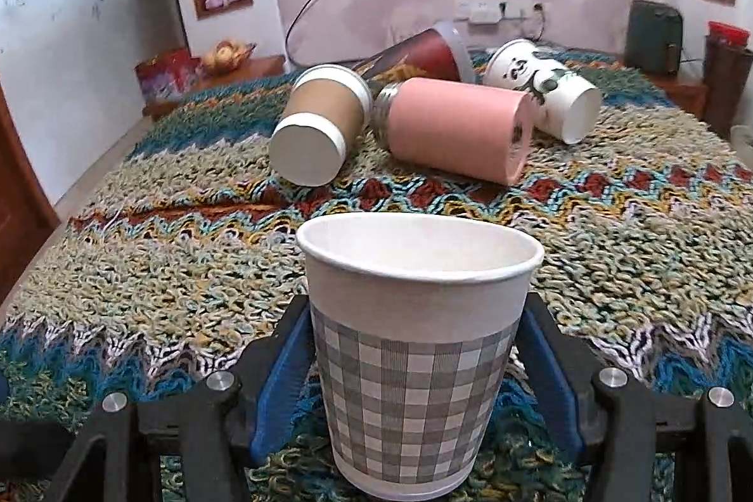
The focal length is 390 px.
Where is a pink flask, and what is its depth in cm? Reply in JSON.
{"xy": [463, 130], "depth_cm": 24.2}
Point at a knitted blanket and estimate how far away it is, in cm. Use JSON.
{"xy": [698, 260], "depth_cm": 18.8}
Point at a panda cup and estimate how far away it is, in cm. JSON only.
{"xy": [539, 95], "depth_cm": 28.6}
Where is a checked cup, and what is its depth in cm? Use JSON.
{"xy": [416, 361], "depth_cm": 8.2}
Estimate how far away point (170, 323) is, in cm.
18.3
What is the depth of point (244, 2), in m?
1.353
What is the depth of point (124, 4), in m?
1.855
